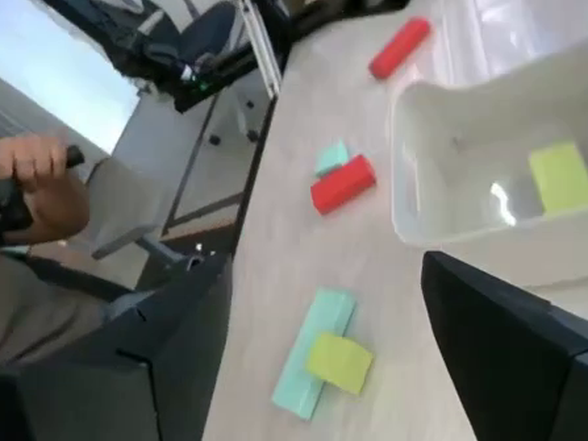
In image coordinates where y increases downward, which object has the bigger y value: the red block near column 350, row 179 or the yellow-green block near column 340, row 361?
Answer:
the yellow-green block
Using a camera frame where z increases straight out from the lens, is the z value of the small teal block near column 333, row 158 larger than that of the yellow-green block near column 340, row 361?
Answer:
yes
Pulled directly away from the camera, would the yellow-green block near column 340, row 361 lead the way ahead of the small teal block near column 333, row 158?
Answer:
no
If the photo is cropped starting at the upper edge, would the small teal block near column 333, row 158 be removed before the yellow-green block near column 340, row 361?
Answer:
yes
